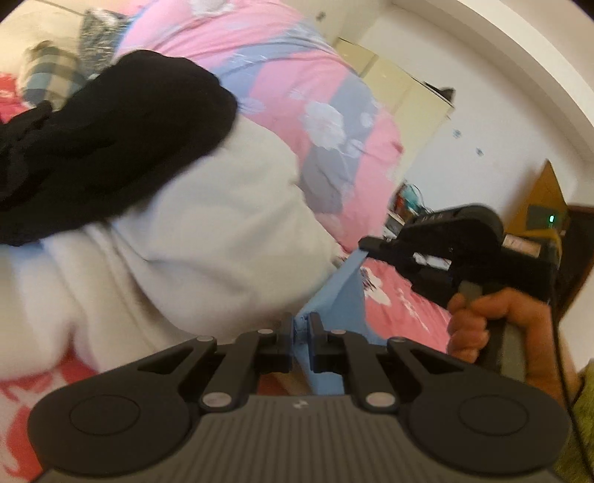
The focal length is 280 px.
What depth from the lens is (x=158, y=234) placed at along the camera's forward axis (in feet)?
0.57

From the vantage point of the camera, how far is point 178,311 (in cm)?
16.7

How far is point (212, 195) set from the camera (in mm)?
190

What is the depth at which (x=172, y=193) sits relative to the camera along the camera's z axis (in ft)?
0.60

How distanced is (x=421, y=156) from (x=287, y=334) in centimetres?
245.2

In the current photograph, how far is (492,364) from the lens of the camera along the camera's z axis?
142mm

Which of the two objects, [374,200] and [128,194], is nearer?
[128,194]

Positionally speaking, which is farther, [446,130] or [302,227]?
[446,130]

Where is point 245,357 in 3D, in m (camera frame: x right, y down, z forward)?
(-0.016, 0.032, 0.081)

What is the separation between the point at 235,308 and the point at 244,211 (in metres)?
0.07

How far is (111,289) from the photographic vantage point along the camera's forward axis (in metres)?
0.13

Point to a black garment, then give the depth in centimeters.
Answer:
[111,137], 14.9 centimeters

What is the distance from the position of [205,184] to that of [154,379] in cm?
15.7

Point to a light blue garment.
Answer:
(339,297)

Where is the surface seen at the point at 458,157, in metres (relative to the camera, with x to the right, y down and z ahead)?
(1.413, -0.869, 2.069)

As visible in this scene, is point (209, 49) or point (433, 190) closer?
point (209, 49)

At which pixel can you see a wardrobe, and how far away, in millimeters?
(408, 88), 1691 millimeters

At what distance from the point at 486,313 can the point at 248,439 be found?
0.19m

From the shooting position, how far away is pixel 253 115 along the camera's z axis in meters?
0.51

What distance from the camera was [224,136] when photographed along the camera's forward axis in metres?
0.22

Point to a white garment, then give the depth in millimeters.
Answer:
(208, 238), 180 millimeters
